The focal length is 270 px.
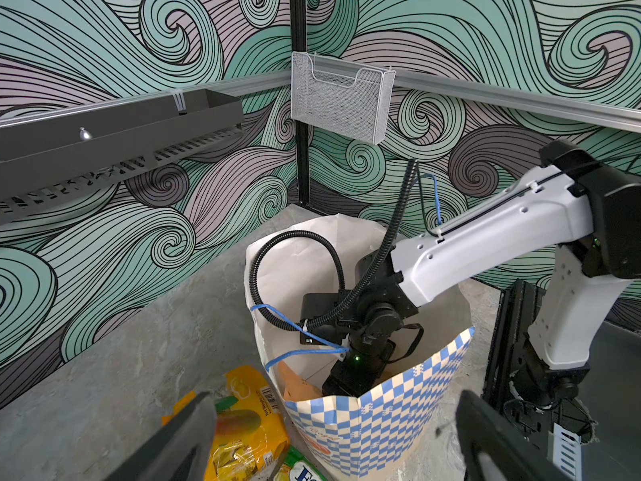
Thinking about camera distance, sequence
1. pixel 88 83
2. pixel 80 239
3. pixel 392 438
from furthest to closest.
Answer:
pixel 80 239 > pixel 88 83 > pixel 392 438

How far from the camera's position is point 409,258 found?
0.992ft

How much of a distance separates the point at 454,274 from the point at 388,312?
8.4cm

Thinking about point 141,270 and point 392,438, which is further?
point 141,270

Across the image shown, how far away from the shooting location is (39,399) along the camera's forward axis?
0.51m

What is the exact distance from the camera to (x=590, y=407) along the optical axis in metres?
0.47

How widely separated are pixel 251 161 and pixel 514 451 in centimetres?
83.3

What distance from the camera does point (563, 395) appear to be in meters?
0.39

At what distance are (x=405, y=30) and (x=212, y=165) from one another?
0.55m

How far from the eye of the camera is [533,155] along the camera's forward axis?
1.881 ft

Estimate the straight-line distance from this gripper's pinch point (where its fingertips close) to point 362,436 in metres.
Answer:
0.23

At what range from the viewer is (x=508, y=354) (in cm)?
54.6

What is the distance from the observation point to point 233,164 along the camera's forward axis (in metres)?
0.76

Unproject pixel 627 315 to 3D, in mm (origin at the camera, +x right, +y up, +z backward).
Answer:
(729, -166, -592)

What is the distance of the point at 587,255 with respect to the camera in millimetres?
272

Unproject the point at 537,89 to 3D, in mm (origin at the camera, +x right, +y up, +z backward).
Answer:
(435, 282, -521)

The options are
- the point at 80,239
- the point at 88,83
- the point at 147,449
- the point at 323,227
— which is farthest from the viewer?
the point at 80,239

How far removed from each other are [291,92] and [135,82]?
0.37m

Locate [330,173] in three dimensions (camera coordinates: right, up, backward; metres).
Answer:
(0.036, 0.214, -0.939)

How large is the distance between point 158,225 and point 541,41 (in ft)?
2.84

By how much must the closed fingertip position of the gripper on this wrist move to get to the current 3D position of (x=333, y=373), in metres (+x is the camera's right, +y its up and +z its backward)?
(0.017, -0.141, -0.322)

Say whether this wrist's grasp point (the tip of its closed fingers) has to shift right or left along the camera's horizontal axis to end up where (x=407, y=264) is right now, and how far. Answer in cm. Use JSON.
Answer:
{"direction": "right", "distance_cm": 9.4}

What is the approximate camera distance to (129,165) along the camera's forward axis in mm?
410

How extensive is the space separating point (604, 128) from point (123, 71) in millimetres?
891

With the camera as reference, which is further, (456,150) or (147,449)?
(456,150)

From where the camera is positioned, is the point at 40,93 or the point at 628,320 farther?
the point at 628,320

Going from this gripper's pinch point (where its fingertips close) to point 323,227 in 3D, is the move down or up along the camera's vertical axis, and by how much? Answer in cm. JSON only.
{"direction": "up", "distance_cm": 7.2}
